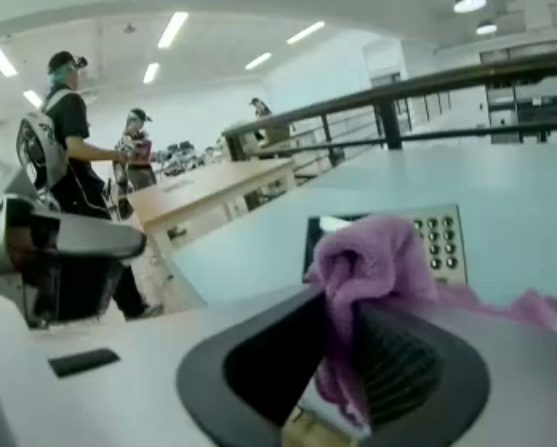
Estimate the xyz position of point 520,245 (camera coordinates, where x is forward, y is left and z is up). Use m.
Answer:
(0.221, -0.305, -0.049)

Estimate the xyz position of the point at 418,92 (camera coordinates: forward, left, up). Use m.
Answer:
(0.706, -0.513, 0.480)

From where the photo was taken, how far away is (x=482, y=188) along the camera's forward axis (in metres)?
0.376

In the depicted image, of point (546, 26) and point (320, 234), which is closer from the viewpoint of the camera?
point (320, 234)

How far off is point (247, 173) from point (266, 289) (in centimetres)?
100.4

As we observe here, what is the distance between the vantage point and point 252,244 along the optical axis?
0.510 m

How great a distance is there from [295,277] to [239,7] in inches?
102.74

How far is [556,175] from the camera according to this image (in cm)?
28.3

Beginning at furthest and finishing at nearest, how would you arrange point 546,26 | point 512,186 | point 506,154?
point 546,26 → point 506,154 → point 512,186

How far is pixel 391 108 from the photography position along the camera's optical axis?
0.843m

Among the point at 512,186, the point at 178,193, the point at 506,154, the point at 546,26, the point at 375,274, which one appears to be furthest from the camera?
the point at 546,26

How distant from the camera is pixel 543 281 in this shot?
0.167m

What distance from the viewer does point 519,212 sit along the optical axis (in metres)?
0.270

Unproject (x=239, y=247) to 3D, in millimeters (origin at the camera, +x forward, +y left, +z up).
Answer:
(514, 80, -50)

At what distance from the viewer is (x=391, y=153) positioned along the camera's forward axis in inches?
32.37

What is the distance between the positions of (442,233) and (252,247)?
1.218ft

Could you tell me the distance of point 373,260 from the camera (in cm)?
9.6

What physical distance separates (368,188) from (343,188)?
8.0cm

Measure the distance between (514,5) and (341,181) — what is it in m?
6.205

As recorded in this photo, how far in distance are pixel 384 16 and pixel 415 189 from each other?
4.188 m

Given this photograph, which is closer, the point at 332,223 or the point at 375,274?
the point at 375,274

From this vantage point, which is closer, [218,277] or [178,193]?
[218,277]

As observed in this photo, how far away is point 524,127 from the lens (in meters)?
0.498
